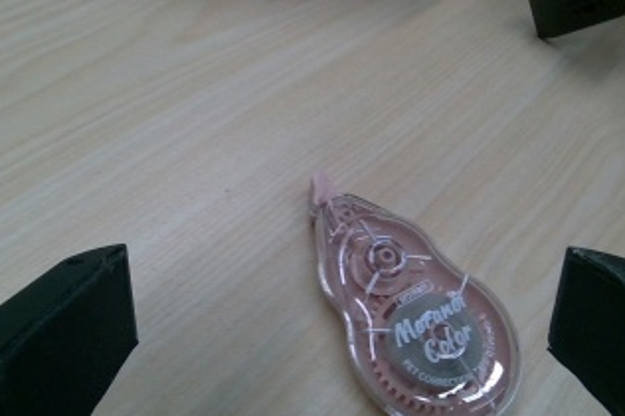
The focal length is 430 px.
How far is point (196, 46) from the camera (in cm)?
20.2
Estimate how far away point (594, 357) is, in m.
0.079
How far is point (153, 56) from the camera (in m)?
0.195
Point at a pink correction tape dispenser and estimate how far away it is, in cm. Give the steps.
Pixel: (432, 341)
Edge pixels: (316, 244), (503, 409)
Size in pixels = √((503 - 316)² + (409 - 244)²) = 249 px
Real size ≈ 7.5 cm
Depth = focal length · real size / size in pixels = 430 · 7.5 / 249 = 13.0 cm
